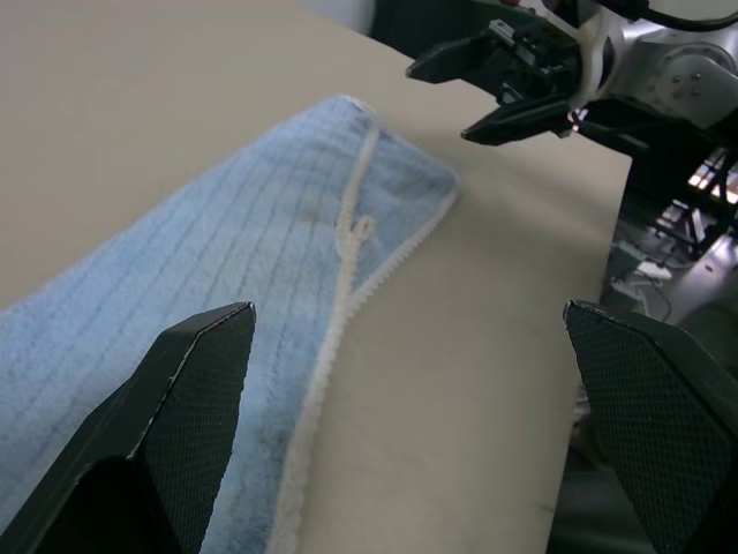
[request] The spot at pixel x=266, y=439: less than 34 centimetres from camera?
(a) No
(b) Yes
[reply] (b)
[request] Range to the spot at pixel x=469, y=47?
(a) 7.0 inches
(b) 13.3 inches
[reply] (b)
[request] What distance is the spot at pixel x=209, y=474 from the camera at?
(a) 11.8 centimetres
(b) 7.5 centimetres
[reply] (b)
